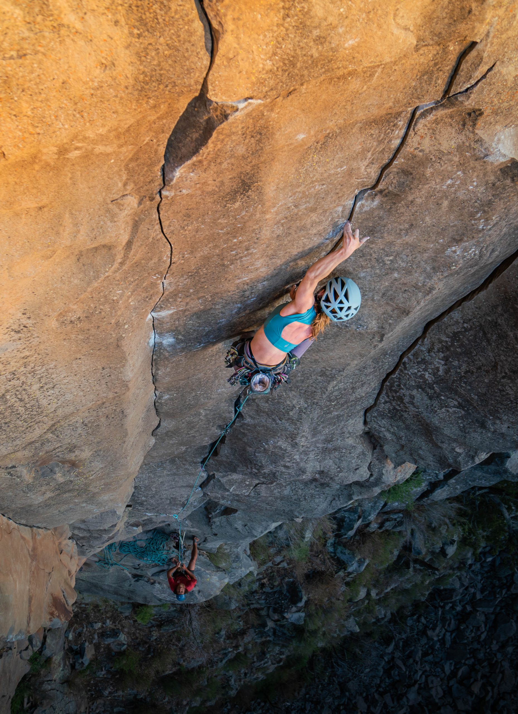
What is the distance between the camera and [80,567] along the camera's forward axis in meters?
7.23

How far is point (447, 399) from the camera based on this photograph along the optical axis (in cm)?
461

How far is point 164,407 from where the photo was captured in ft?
13.6

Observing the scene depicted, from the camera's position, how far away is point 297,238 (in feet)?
9.44

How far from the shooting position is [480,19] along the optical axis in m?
1.99

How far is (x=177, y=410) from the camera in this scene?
4270mm

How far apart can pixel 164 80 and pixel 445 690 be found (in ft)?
36.4

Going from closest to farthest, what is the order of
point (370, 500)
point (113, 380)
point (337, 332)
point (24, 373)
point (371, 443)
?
point (24, 373), point (113, 380), point (337, 332), point (371, 443), point (370, 500)

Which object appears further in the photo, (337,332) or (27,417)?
(337,332)

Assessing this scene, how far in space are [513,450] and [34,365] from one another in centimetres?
423

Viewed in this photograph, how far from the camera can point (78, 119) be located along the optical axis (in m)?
1.76

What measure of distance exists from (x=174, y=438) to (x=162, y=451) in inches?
11.3

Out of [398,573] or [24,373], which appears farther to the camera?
[398,573]

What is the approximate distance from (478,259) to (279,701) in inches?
395

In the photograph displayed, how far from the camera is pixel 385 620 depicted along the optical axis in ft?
31.8

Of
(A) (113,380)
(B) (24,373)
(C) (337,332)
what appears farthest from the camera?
(C) (337,332)

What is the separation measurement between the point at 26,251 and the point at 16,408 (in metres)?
1.14

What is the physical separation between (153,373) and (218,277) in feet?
3.49

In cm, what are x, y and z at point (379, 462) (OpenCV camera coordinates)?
(143, 124, 571)

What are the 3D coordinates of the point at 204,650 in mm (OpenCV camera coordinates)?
(-1058, 5712, 9398)

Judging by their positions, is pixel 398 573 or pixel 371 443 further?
pixel 398 573

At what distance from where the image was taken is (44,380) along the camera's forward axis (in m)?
2.77

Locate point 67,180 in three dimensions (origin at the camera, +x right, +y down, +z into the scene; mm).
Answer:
(-771, -710, 1946)
